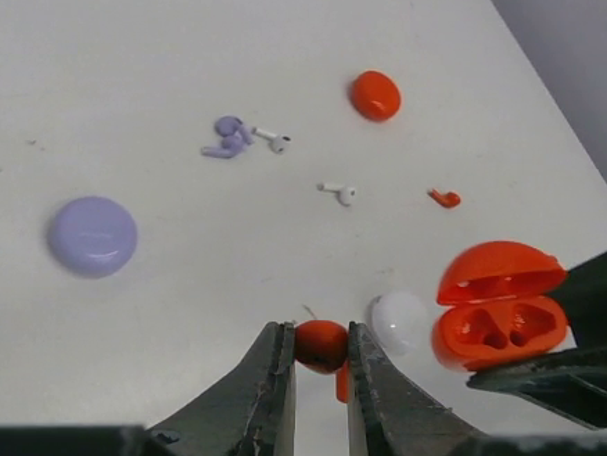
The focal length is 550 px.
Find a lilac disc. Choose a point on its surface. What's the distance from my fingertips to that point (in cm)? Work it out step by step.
Where the fingertips would meet: at (322, 336), depth ≈ 14.9 cm
Lilac disc: at (92, 236), depth ≈ 32.2 cm
Ahead = object depth − fingertip depth = 32.2 − 14.9 = 17.3 cm
Right of the fingertips ≈ -13.7 cm
Down from the fingertips ≈ -3.8 cm
Straight-line distance = √(ahead² + right² + down²) = √(17.3² + (-13.7)² + (-3.8)²) = 22.4 cm
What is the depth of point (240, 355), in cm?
36.0
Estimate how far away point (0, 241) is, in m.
0.31
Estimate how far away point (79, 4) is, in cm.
39.9
